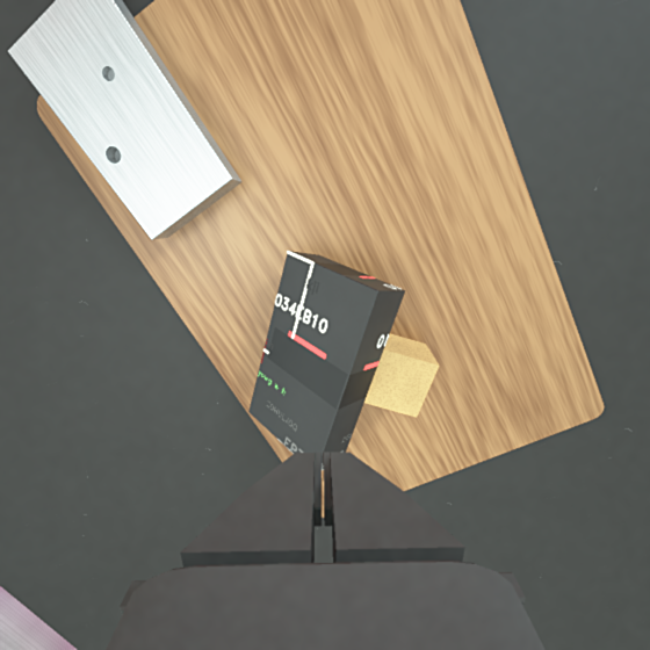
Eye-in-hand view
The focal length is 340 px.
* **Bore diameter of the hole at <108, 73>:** 0.007 m
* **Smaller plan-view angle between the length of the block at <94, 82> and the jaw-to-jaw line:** 58°
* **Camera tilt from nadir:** 19°
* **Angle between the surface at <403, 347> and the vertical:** 0°
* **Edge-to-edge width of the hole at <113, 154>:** 0.010 m
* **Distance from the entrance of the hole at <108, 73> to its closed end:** 0.005 m
